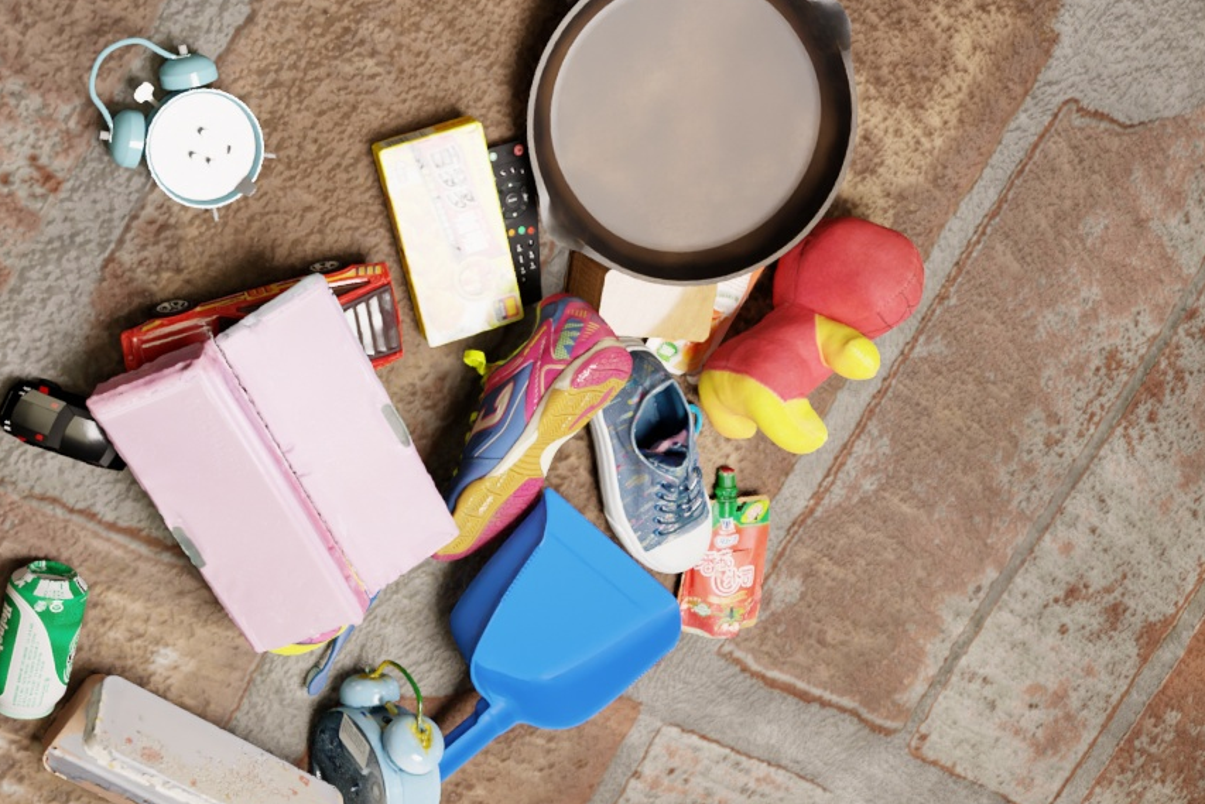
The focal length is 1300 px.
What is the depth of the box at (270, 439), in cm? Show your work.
Edge pixels: (203, 341), (359, 623)
Actual size ≈ 21.7 cm
Size in pixels = √((359 - 203)² + (623 - 341)²) = 322 px
Depth = focal length × actual size / size in pixels = 1300 × 21.7 / 322 = 87.6 cm
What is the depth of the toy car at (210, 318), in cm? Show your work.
Edge pixels: (121, 332), (400, 331)
Actual size ≈ 19.0 cm
Size in pixels = √((400 - 121)² + (332 - 331)²) = 279 px
Depth = focal length × actual size / size in pixels = 1300 × 19.0 / 279 = 88.5 cm
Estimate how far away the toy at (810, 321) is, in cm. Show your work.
Edge pixels: (889, 228), (736, 439)
Actual size ≈ 20.8 cm
Size in pixels = √((889 - 736)² + (439 - 228)²) = 261 px
Depth = focal length × actual size / size in pixels = 1300 × 20.8 / 261 = 103.6 cm
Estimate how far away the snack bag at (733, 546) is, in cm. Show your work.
Edge pixels: (731, 468), (685, 630)
Actual size ≈ 15.0 cm
Size in pixels = √((731 - 685)² + (630 - 468)²) = 168 px
Depth = focal length × actual size / size in pixels = 1300 × 15.0 / 168 = 116.1 cm
